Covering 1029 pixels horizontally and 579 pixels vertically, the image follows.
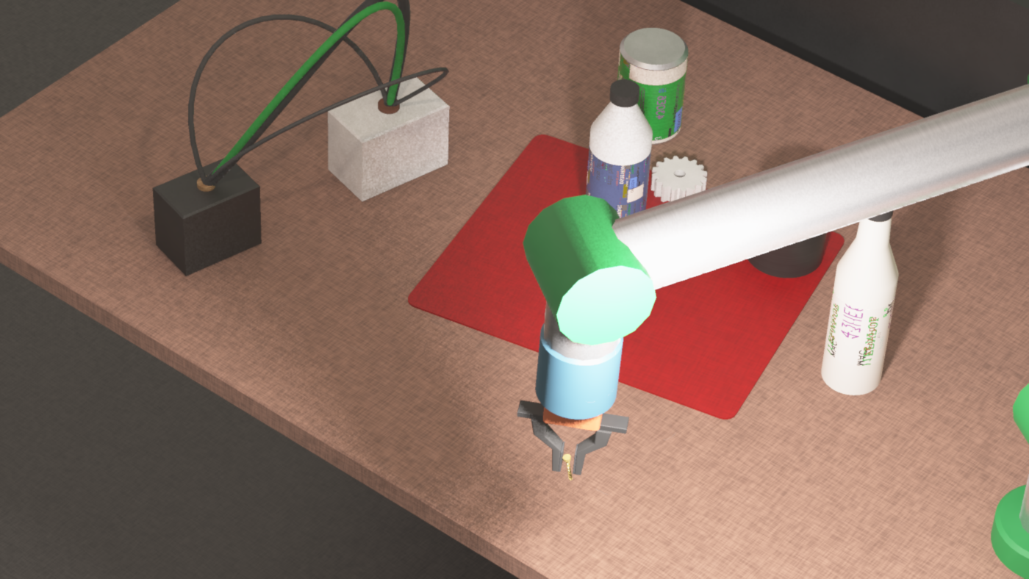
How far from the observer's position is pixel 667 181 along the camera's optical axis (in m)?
3.074

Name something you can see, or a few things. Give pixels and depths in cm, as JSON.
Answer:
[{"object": "can", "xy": [656, 77], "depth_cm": 308.8}]

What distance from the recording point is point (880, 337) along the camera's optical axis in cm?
283.0

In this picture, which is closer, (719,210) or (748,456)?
(719,210)

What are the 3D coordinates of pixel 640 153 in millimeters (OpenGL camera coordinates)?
(129, 139, -2948)

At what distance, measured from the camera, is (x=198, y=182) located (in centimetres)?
294.4

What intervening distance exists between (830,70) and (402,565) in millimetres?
877

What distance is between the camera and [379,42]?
10.743 feet

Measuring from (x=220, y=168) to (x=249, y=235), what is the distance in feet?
0.320

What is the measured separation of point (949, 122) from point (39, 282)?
107.9cm

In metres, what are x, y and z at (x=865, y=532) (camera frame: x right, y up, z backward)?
(0.333, -0.230, -2.734)

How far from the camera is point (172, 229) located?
9.663 feet

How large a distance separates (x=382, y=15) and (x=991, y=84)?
69.6 cm

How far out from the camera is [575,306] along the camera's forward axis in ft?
7.404

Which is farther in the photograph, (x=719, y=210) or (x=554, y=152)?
(x=554, y=152)

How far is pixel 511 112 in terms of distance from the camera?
3188mm

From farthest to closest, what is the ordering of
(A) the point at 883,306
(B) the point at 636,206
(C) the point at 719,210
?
(B) the point at 636,206 → (A) the point at 883,306 → (C) the point at 719,210

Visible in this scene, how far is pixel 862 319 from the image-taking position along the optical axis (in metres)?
2.805
